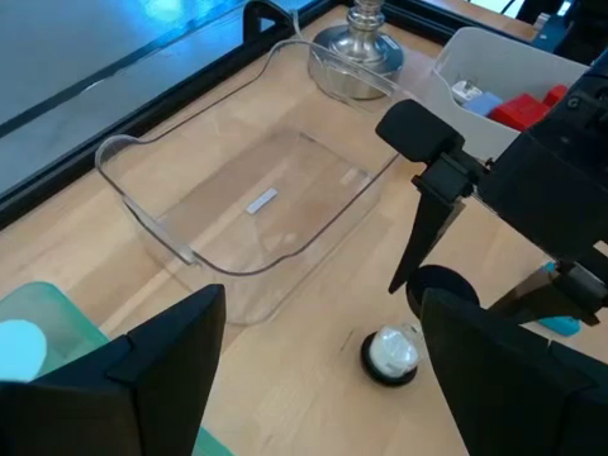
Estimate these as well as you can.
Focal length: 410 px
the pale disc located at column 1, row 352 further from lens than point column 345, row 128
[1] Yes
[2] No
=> [2] No
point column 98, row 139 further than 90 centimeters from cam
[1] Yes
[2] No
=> [2] No
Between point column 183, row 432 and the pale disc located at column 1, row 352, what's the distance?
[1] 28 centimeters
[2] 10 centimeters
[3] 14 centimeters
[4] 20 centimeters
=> [4] 20 centimeters
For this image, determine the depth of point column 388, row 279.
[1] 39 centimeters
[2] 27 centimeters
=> [1] 39 centimeters
